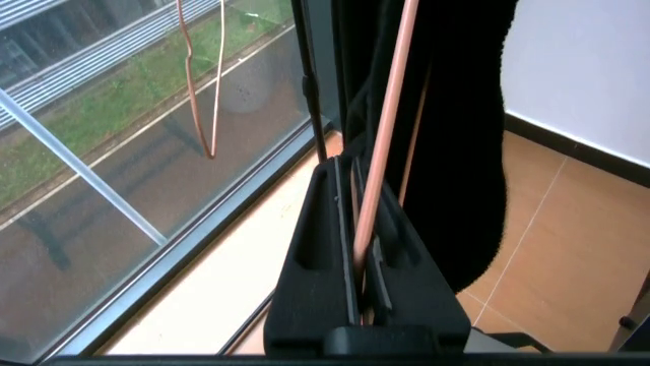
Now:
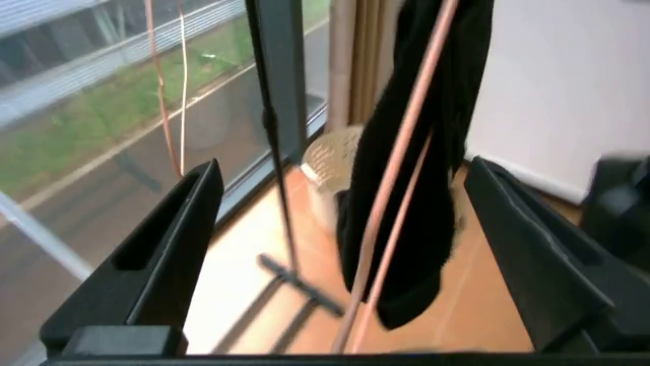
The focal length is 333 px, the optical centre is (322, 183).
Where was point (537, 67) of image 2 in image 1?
[625, 21]
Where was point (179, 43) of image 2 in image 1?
[223, 3]
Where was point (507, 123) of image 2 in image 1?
[576, 89]
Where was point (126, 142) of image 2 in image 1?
[175, 105]
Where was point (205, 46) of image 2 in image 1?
[247, 5]
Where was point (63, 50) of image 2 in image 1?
[114, 13]
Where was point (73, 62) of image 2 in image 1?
[124, 26]
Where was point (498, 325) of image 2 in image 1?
[542, 305]
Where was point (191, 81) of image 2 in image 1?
[233, 43]
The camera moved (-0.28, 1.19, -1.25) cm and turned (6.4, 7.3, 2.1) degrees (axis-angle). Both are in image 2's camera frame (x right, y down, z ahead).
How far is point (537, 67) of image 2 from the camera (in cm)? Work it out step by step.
In image 1: (625, 21)
Lens distortion: small
Without the rotation = (625, 21) rotated by (-6.4, -7.3, -2.1) degrees = (540, 69)
Shift in x = 540 - 537 = 3 px, too small to triangulate
Depth ≈ 122.4 cm
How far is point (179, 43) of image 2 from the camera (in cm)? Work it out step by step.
In image 1: (223, 3)
Lens distortion: small
Without the rotation = (223, 3) rotated by (-6.4, -7.3, -2.1) degrees = (175, 46)
Shift in x = 175 - 179 = -4 px, too small to triangulate
Depth ≈ 103.6 cm
